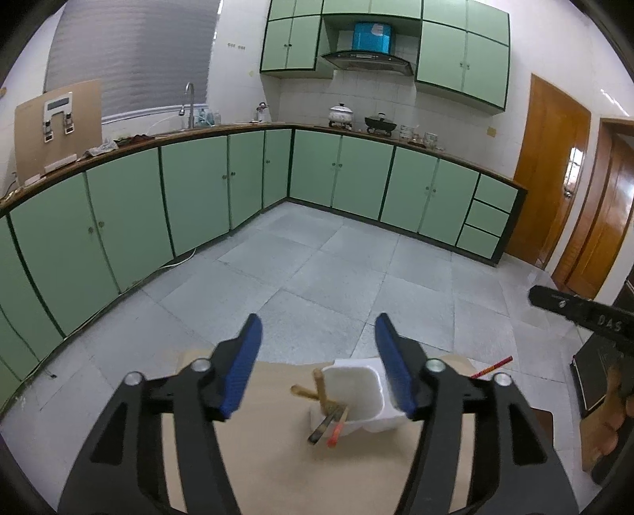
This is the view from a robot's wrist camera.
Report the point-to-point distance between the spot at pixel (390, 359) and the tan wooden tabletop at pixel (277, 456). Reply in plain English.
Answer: Looks like 29 cm.
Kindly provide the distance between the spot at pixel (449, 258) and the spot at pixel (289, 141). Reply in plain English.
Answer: Just about 176 cm.
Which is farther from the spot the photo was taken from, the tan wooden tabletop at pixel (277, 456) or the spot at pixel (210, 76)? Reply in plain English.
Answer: Farther: the spot at pixel (210, 76)
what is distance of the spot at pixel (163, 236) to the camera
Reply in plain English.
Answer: I'd say 119 cm.
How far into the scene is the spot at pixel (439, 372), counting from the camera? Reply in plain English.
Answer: Roughly 8 cm.
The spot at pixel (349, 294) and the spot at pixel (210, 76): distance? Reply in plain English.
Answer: It's about 206 cm.
